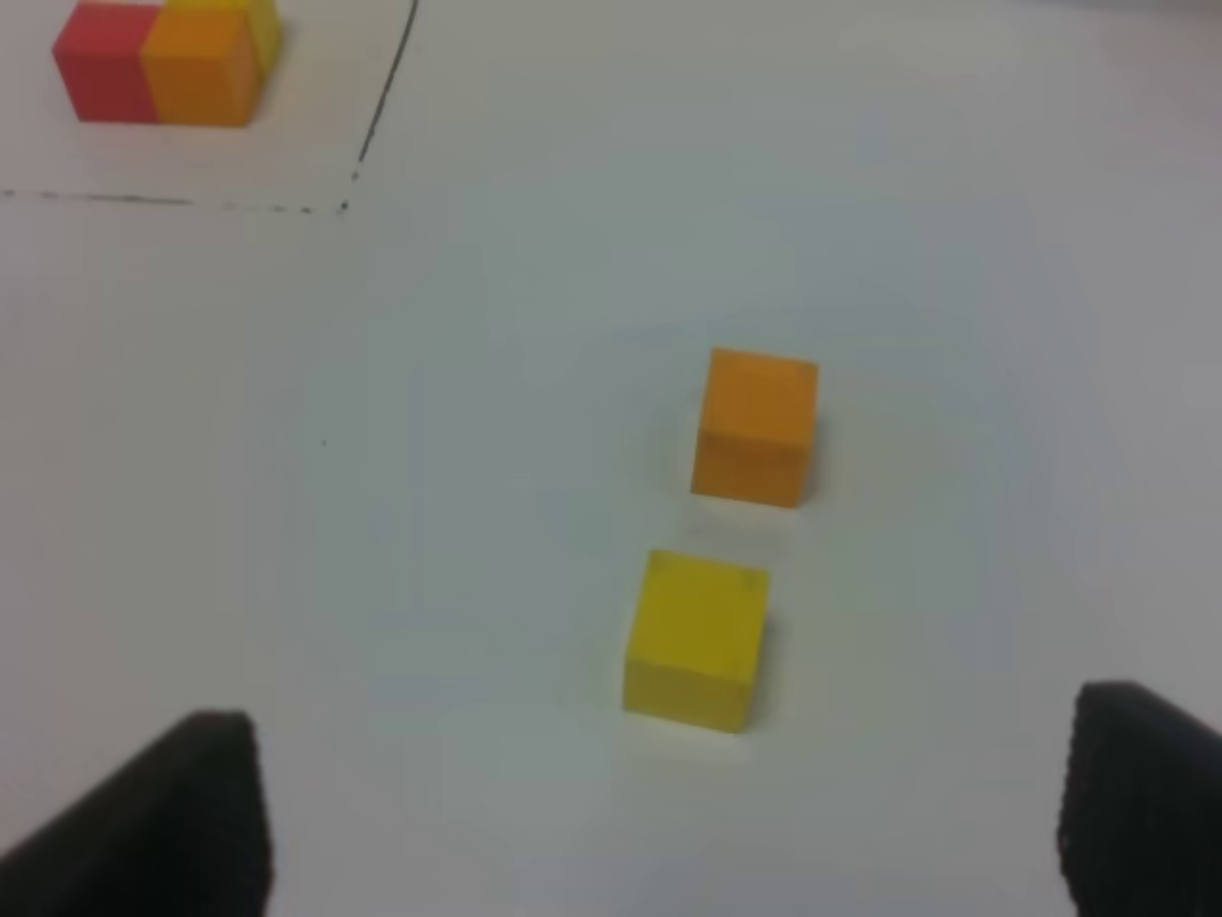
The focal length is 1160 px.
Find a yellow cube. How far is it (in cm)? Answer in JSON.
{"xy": [695, 639], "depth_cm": 36.3}
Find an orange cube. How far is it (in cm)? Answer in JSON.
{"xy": [758, 425], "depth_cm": 41.6}
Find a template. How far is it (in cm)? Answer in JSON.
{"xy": [168, 60], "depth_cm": 56.4}
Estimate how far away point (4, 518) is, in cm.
43.4
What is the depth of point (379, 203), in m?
0.555
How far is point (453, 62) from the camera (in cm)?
63.2
